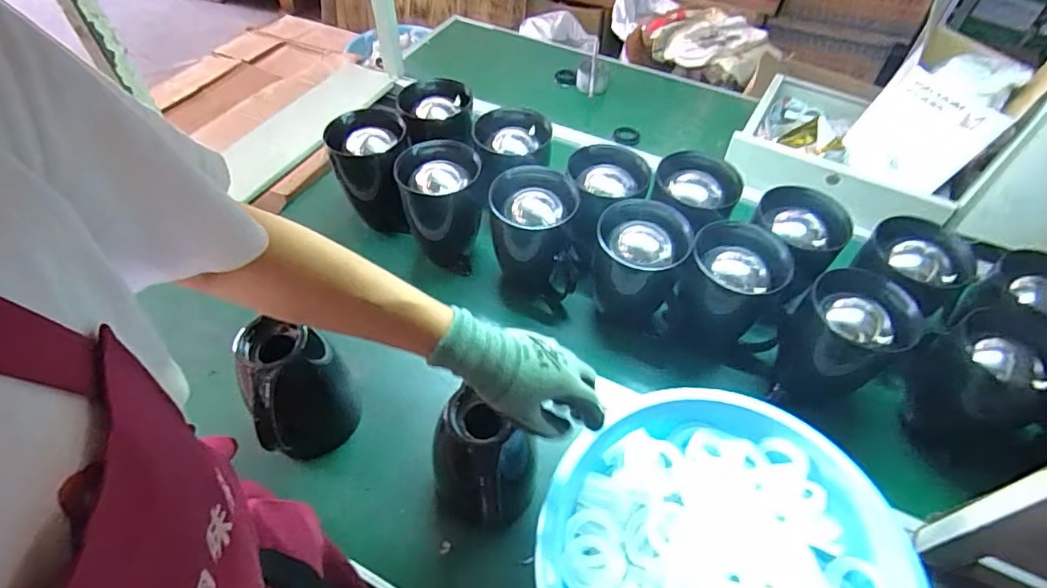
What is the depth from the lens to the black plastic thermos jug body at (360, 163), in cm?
94.9
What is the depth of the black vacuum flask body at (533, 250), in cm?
87.0
